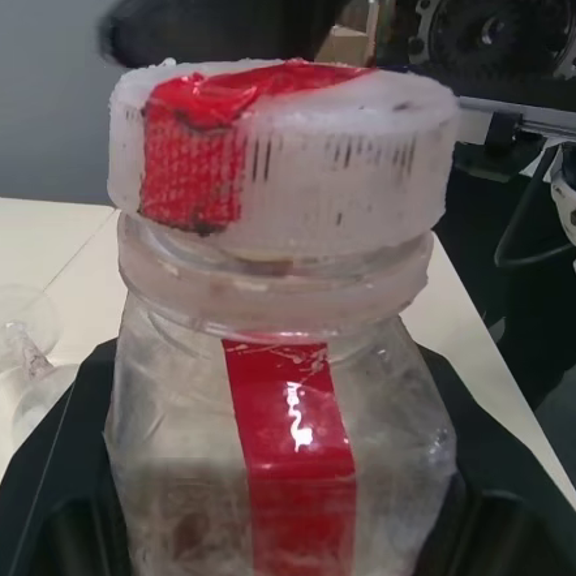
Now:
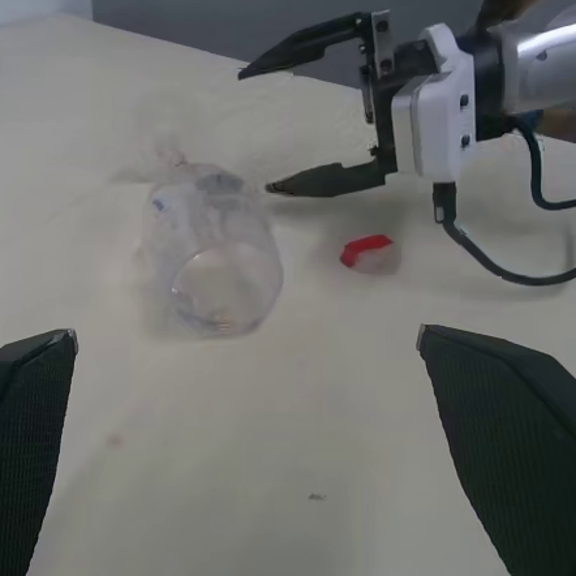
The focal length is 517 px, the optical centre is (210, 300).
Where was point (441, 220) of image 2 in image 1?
hidden
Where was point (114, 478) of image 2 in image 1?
out of view
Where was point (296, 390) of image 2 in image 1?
hidden
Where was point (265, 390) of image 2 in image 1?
out of view
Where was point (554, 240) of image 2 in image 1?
hidden
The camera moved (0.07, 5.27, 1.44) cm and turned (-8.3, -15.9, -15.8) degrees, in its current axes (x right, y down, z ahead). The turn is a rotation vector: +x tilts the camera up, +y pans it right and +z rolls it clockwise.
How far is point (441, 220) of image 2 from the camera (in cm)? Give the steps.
Same point in image 1: hidden, so can't triangulate
Depth by eye ~ 27.8 cm
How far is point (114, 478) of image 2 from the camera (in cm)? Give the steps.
Same point in image 1: out of view, so can't triangulate
Depth by eye ~ 19.8 cm
